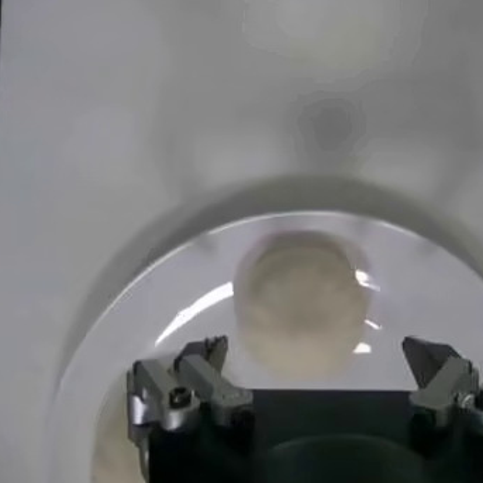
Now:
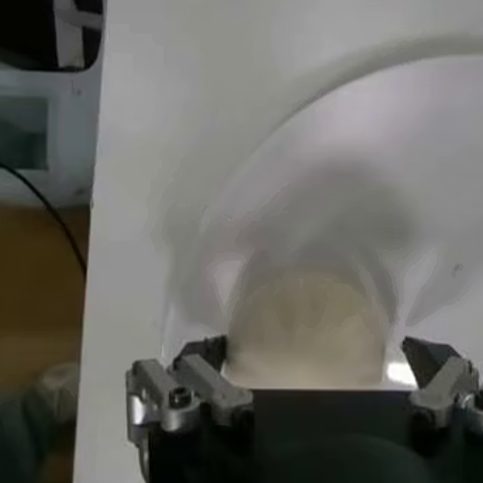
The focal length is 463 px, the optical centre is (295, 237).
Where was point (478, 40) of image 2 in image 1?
[323, 179]
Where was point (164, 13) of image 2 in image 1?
[48, 145]
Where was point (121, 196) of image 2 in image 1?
[11, 310]
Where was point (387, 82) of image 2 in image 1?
[237, 228]
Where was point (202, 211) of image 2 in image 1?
[83, 324]
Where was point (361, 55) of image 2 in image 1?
[223, 190]
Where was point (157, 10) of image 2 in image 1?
[41, 142]
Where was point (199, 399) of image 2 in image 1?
on the gripper
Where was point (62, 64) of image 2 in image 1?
out of view
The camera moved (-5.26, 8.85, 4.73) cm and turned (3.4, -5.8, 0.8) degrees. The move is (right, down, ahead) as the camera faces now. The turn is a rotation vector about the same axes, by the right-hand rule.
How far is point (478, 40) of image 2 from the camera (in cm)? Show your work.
Same point in image 1: (323, 179)
Lens distortion: small
Without the rotation = (323, 179) rotated by (-3.4, 5.8, -0.8) degrees = (370, 206)
Shift in y = 206 - 40 = 166 px
Pixels from centre = 206 - 237 = -31 px
Depth = (focal length * move down - pixels from centre * move ahead) / shift = (463 * 8.85 - (-31) * 4.73) / 166 = (4097.55 - (-146.63)) / 166 = 4244.18 / 166 = 25.6 cm
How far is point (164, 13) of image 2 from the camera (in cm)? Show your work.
Same point in image 1: (48, 145)
Lens distortion: small
Without the rotation = (48, 145) rotated by (-3.4, 5.8, -0.8) degrees = (106, 180)
Shift in y = 180 - 13 = 167 px
Pixels from centre = 180 - 237 = -57 px
Depth = (focal length * move down - pixels from centre * move ahead) / shift = (463 * 8.85 - (-57) * 4.73) / 167 = (4097.55 - (-269.61)) / 167 = 4367.16 / 167 = 26.2 cm
